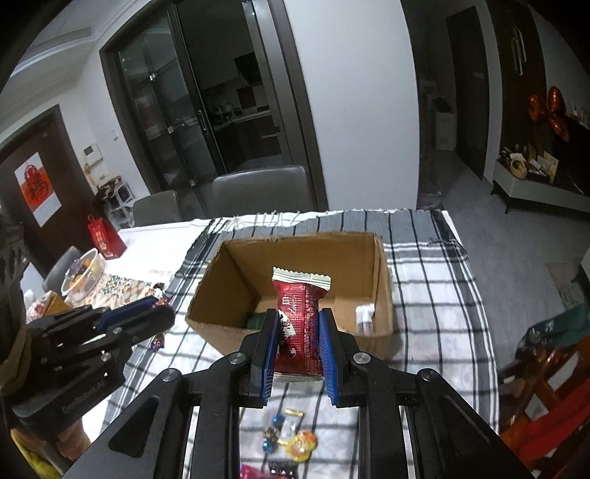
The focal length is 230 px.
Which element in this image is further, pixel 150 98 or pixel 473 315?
pixel 150 98

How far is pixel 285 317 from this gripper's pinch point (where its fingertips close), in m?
0.014

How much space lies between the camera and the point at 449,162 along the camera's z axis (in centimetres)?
229.1

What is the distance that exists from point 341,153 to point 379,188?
0.322m

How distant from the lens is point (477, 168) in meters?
1.931

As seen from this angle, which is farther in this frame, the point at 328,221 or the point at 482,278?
the point at 482,278

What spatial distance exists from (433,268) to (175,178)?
201.4 centimetres

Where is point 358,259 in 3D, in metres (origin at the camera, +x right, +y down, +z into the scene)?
(0.087, 0.009, 0.320)

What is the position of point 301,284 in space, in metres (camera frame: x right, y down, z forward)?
(0.002, 0.017, 0.124)

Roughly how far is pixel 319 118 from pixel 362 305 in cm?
111.3

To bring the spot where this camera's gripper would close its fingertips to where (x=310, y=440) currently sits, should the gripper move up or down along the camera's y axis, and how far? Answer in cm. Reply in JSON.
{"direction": "down", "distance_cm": 20.7}

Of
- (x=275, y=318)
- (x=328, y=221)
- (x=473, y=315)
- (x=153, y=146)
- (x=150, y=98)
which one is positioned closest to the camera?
(x=275, y=318)

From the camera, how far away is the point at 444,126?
90.79 inches

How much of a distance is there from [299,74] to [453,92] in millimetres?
2645

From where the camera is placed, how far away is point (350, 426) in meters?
0.237

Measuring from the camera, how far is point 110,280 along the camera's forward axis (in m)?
0.622

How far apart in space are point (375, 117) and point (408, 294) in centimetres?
105.4

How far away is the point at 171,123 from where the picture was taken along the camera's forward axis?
1338 millimetres

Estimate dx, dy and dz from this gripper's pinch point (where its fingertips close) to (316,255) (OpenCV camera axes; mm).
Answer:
(25, -34, 197)

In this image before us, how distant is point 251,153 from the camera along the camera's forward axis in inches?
128.43

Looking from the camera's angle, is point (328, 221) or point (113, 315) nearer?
point (113, 315)

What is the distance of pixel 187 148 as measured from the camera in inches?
58.83

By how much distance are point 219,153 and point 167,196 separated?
0.850 metres

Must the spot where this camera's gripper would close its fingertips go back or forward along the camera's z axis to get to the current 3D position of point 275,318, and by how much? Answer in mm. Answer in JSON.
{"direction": "back", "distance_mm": 18}

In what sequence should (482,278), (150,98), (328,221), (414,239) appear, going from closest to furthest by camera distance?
(414,239) → (328,221) → (482,278) → (150,98)

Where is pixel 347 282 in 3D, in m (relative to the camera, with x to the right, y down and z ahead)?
(0.079, 0.046, 0.359)

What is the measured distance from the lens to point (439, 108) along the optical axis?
223.1 cm
